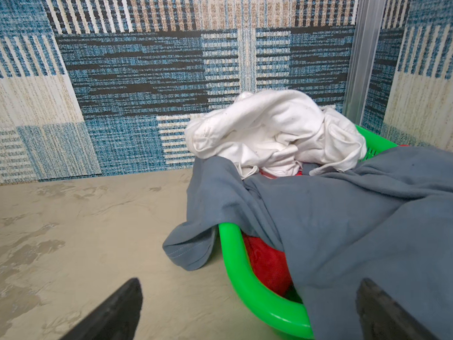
**Question:** Of the bright green basket located at column 255, row 281 and the slate grey t-shirt located at column 416, row 230, which is closer to the fingertips on the gripper?
**Answer:** The bright green basket

**Question:** Taking the crumpled white t-shirt located at column 280, row 128 as the fixed target, in which direction, right or left, must the slate grey t-shirt located at column 416, row 230 travel within the frame?
**Answer:** Left

**Question:** Up or down in the image: which way must the slate grey t-shirt located at column 416, row 230 move to reach the crumpled white t-shirt located at column 280, row 128?
**Answer:** Up

**Question:** The slate grey t-shirt located at column 416, row 230 is fixed. To meet it, should the crumpled white t-shirt located at column 280, row 128 go farther from the camera or closer to the camera? Reply with one of those two words.
**Answer:** Closer

